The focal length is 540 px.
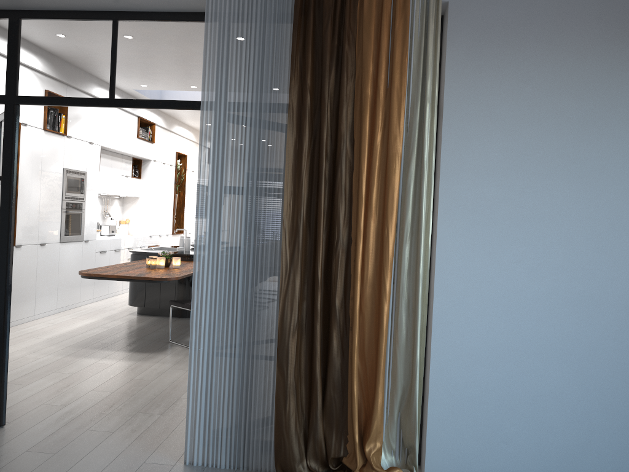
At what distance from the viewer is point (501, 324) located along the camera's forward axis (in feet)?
9.91

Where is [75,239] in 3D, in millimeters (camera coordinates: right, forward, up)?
(-3371, 7672, -248)

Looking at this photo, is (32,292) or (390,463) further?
(32,292)

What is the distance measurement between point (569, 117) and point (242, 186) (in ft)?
6.07

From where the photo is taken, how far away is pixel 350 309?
301 centimetres

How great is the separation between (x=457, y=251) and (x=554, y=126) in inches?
34.0

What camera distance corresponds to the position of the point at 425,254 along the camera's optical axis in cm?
300

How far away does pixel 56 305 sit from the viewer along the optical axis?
7310 millimetres

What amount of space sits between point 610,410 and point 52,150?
6.74 m

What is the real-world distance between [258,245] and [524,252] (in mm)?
1489

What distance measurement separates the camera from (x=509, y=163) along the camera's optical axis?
9.89ft

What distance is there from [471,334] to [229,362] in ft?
4.53

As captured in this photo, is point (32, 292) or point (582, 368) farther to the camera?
point (32, 292)

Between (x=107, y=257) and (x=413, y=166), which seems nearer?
(x=413, y=166)

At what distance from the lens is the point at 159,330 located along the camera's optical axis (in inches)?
259

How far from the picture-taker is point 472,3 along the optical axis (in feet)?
9.95

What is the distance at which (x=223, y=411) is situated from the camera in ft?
10.2

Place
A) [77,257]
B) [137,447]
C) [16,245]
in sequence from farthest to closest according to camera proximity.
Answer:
[77,257] → [16,245] → [137,447]

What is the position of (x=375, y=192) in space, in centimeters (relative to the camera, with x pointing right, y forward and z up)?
(34, 299, 16)

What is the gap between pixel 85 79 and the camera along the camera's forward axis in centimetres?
348

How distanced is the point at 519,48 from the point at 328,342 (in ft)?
6.33

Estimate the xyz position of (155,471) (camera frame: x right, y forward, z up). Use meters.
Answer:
(-0.89, 3.04, -1.39)

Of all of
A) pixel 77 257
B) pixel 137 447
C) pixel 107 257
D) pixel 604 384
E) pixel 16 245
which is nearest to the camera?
pixel 604 384
